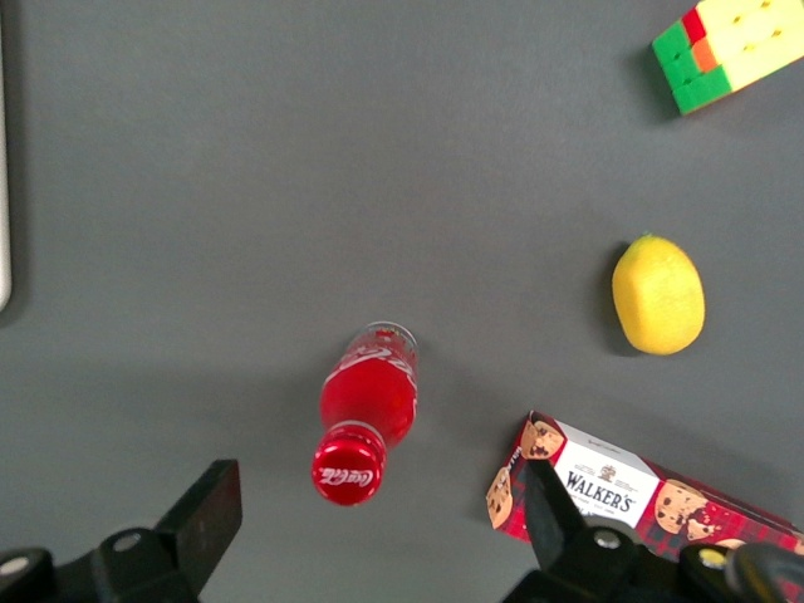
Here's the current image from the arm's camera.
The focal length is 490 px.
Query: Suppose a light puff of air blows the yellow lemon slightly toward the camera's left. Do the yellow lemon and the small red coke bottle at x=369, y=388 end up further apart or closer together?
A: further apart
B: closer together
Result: B
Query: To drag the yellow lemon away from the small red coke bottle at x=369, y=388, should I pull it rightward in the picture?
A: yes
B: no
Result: A
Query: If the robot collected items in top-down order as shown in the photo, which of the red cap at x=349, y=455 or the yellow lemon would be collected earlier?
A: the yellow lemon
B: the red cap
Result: A
